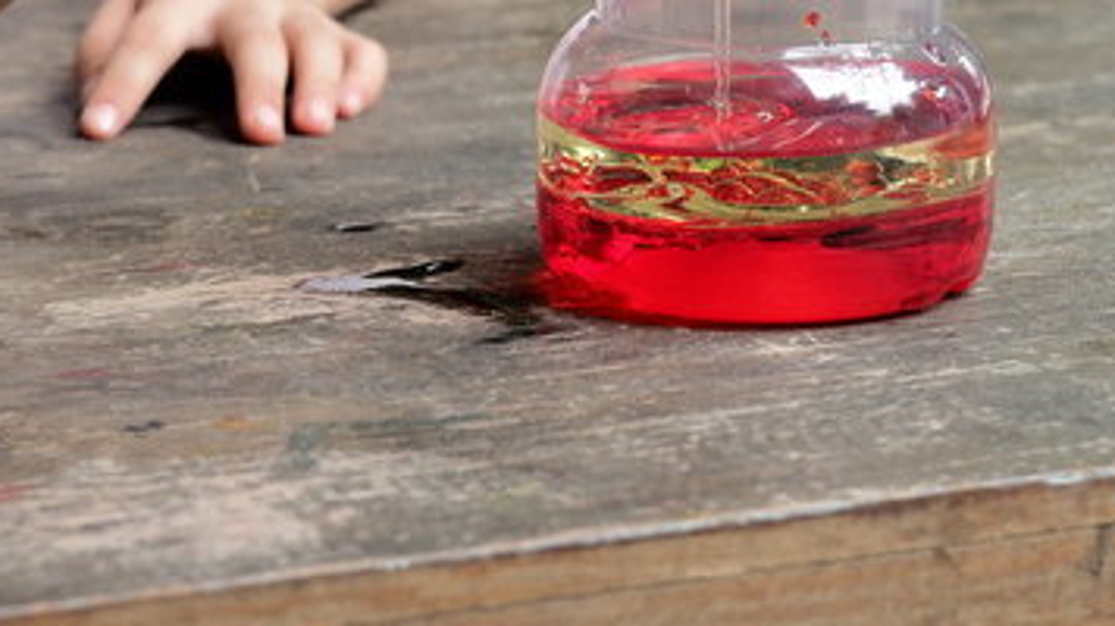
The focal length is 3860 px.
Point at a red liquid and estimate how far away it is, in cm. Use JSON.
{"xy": [765, 192], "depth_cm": 94.5}
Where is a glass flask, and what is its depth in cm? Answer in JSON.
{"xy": [765, 61], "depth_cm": 97.9}
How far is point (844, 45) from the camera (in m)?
0.99
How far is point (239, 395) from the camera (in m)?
0.90
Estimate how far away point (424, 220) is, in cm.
104.7
